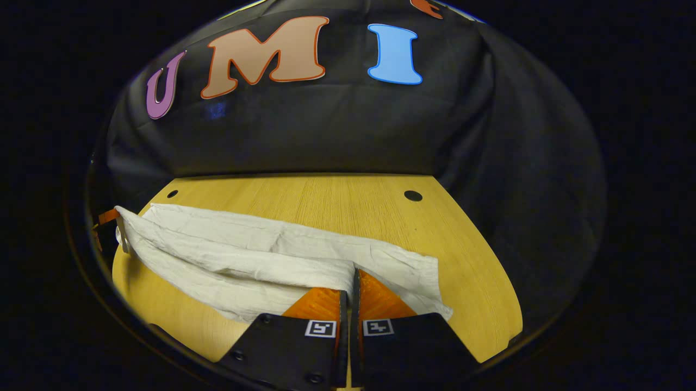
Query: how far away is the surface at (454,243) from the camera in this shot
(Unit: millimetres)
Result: Approximately 327 mm
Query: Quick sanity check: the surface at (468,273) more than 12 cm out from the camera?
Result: Yes
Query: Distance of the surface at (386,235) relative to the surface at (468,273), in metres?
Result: Approximately 0.201 m
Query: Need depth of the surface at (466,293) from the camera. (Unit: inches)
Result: Approximately 8.7 in
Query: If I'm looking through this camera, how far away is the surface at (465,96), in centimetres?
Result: Approximately 40.2 cm
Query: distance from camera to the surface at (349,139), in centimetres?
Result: Approximately 48.8 cm
